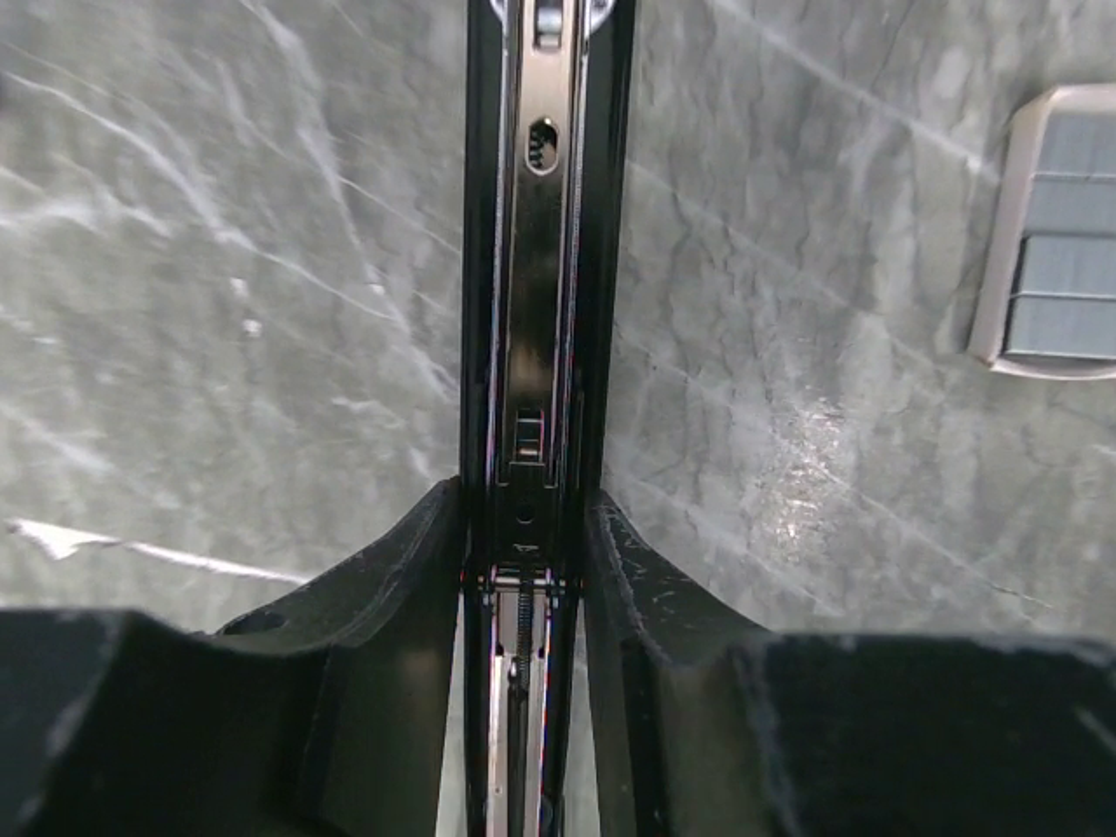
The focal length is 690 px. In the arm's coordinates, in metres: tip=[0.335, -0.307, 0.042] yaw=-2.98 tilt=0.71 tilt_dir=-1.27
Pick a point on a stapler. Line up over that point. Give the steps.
Stapler: at (537, 262)
Going straight down, the gripper lands at: (528, 503)
Error right in the image ≈ 0.002 m
Error up in the image ≈ 0.051 m
Image right, in the arm's axes = (cos(yaw), sin(yaw)) = (cos(-2.98), sin(-2.98)) = (-0.987, -0.161)
Image up, in the arm's axes = (-sin(yaw), cos(yaw)) = (0.161, -0.987)
Move = error right × image right + error up × image up = 0.002 × (-0.987, -0.161) + 0.051 × (0.161, -0.987) = (0.006, -0.051) m
Target = tip + move = (0.335, -0.307) + (0.006, -0.051) = (0.341, -0.358) m
Distance to move = √(0.006² + (-0.051)²) = 0.051 m
Already lined up (within 0.02 m)? 0.051 ≥ 0.02, so no
